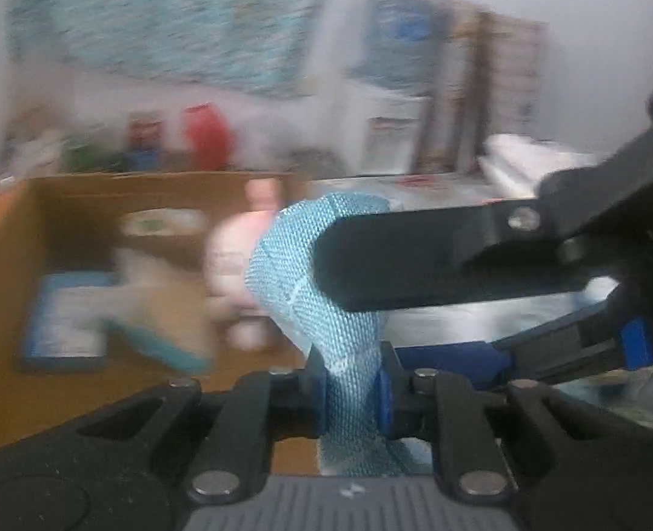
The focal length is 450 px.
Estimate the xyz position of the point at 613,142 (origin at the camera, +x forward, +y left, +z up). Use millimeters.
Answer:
(2309, -1745, 735)

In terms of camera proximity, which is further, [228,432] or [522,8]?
[522,8]

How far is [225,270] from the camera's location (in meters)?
0.381

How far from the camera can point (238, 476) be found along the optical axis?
0.064 meters

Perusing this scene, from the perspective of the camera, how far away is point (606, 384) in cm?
36.5

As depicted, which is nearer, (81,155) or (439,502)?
(439,502)

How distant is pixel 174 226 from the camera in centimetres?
44.4

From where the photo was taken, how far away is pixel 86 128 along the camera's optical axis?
1690 mm

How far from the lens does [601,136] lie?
7.423ft

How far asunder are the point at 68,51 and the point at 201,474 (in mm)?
1950

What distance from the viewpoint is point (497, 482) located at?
0.061 metres

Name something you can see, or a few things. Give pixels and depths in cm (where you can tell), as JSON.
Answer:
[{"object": "light blue towel", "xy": [310, 293]}, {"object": "blue packet", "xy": [68, 323], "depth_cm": 36.2}]

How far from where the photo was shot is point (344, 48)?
1.794m

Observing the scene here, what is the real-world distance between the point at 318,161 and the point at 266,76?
442 millimetres

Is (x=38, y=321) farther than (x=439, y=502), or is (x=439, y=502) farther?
(x=38, y=321)

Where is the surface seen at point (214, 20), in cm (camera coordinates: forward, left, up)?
(158.9, 45.7, 96.2)

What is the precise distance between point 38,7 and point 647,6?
10.125 ft

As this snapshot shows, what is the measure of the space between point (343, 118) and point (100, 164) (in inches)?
42.08
